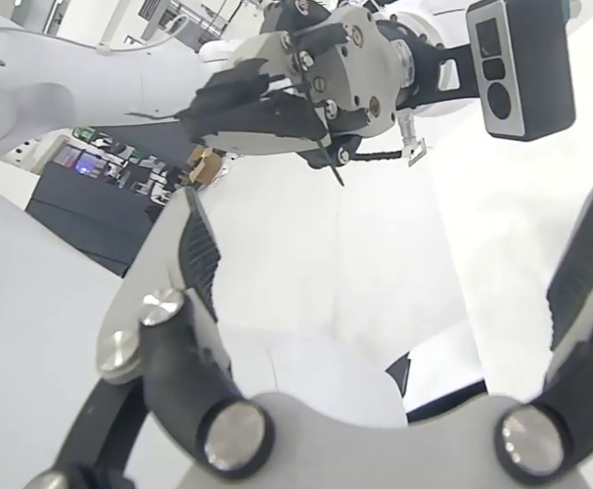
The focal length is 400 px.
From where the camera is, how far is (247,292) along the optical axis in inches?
113.93

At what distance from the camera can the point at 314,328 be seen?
205.4cm

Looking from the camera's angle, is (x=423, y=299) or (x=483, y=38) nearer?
(x=483, y=38)

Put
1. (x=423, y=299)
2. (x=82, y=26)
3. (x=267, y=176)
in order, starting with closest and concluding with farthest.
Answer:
(x=423, y=299)
(x=267, y=176)
(x=82, y=26)

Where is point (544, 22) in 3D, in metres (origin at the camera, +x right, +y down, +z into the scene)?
(0.104, -0.093, 0.132)

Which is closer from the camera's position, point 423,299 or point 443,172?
point 443,172

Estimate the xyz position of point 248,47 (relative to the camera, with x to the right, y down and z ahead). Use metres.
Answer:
(-0.021, -0.087, 0.168)

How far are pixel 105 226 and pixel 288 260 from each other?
10.499ft

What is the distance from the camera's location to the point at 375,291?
175.0 centimetres

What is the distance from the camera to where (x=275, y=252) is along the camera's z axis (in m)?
2.764

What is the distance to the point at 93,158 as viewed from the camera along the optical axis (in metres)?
4.737

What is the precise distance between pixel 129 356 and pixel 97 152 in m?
5.181

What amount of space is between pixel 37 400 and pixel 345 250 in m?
1.826

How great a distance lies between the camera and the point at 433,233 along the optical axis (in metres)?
1.563

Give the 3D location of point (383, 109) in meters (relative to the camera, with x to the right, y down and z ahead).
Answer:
(0.052, -0.080, 0.217)

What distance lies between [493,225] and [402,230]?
1.270m

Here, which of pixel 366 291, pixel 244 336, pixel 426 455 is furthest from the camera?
pixel 366 291

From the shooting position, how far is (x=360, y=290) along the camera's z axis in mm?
1850

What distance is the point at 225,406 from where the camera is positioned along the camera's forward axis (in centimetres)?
7.7

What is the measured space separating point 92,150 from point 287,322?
11.554 feet

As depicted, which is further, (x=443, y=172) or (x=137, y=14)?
(x=137, y=14)

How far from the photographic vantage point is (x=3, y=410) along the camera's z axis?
0.901 feet

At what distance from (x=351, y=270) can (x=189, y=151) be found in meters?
3.647
